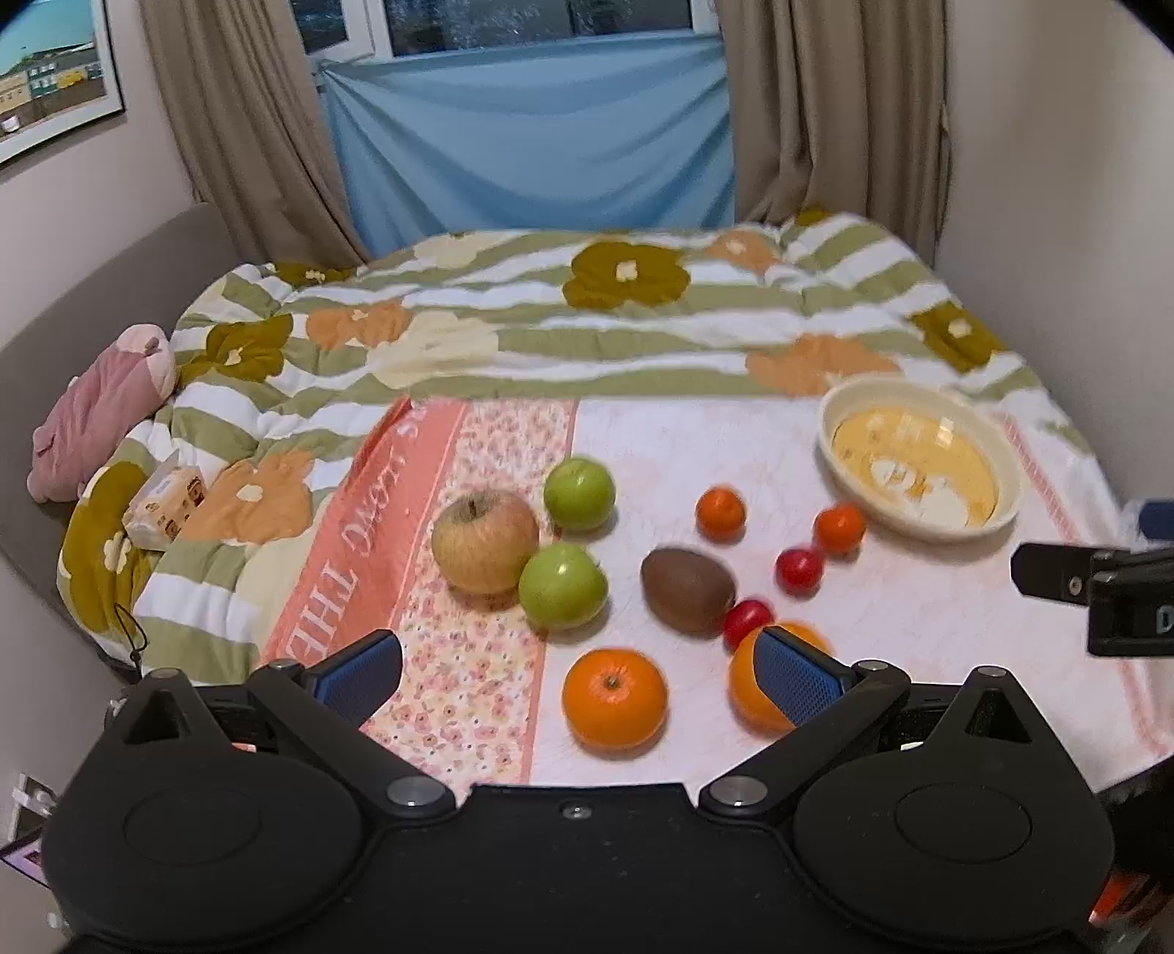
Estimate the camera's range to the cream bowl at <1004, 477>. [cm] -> 37.3
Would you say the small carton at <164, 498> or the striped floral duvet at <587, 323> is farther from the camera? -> striped floral duvet
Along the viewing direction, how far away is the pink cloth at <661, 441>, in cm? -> 47.3
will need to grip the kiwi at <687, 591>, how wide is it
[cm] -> 6.3
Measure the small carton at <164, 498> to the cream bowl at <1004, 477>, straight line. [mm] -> 1048
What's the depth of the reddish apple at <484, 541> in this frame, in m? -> 0.339
